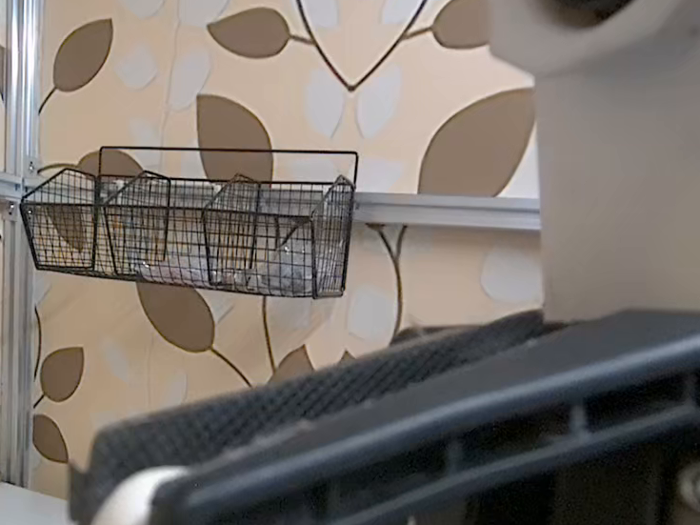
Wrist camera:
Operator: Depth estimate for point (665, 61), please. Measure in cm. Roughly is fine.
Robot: Approximately 12 centimetres
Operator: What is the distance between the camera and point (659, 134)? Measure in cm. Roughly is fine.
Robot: Approximately 12 centimetres
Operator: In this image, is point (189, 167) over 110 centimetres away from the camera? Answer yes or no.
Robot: No
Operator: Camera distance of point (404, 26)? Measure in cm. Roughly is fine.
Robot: Approximately 79 centimetres
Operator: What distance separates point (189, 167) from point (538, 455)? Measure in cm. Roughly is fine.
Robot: Approximately 82 centimetres
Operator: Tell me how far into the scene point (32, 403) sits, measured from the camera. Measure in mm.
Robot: Approximately 899 millimetres
